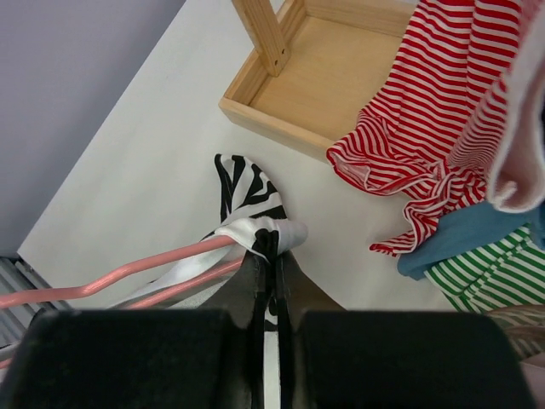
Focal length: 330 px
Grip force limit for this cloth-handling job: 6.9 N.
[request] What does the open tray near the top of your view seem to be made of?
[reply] Light-coloured wood
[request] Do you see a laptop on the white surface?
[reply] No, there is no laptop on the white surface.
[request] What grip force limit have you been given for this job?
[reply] The grip force limit is 6.9 N.
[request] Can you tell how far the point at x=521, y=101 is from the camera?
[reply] 0.140 m
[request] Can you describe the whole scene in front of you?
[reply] My dark gripper is at a piece of black-and-white patterned fabric over a white surface. A pink hanger-like piece reaches in from the left, and a shallow open tray sits near the top. On the right are several cloth items, including red-and-white striped, blue, and green-and-white striped ones.
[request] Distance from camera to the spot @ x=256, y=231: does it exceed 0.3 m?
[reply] no
